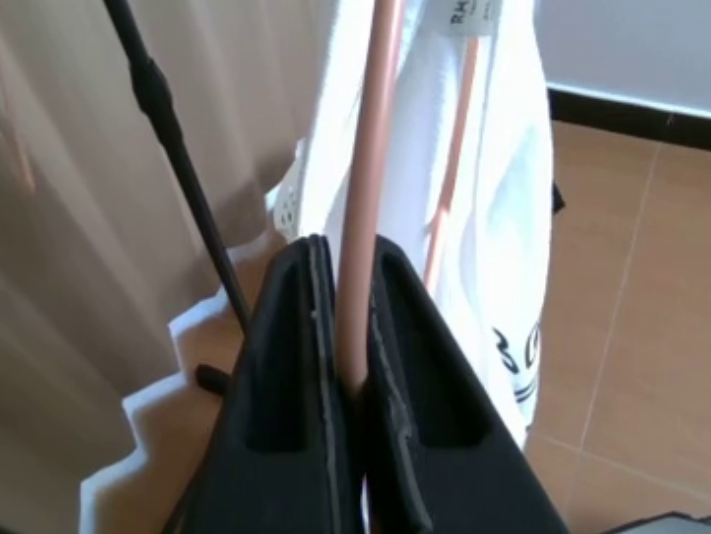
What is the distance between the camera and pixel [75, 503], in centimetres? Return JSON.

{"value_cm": 116.3}

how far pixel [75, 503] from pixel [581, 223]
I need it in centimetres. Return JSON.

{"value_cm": 124.0}

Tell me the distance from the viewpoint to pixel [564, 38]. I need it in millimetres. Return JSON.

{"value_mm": 1551}

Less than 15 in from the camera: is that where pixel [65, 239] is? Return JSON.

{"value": false}

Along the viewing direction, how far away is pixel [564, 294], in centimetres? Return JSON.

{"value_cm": 143.4}

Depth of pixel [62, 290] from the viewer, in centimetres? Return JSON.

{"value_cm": 98.8}

